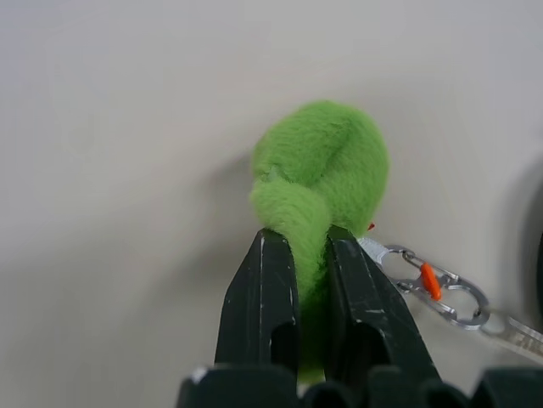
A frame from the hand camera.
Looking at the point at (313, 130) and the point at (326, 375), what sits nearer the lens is the point at (326, 375).
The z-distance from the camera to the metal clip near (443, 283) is 12.0 centimetres.
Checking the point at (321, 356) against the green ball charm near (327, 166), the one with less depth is the point at (321, 356).
